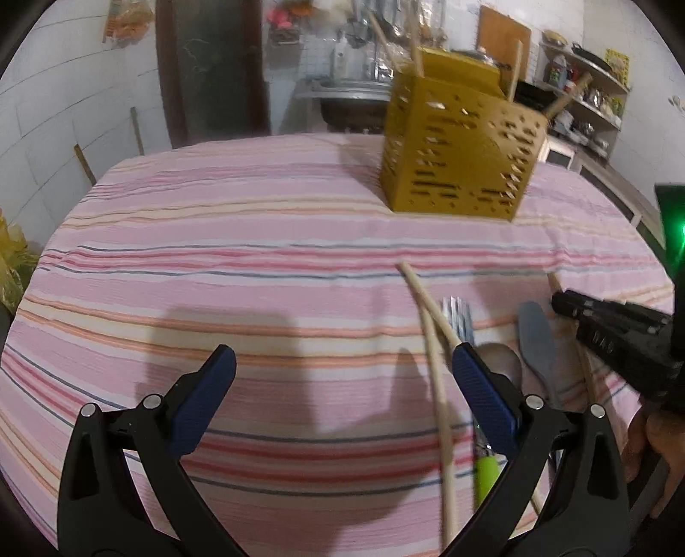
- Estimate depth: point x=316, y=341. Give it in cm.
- 14.7cm, roughly.
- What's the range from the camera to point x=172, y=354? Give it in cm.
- Around 12.9cm.
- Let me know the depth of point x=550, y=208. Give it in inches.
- That's 10.9in.
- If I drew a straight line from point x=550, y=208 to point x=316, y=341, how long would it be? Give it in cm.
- About 35.5cm.
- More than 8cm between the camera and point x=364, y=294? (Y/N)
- Y
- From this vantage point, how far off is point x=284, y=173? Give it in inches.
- Depth: 10.9in.
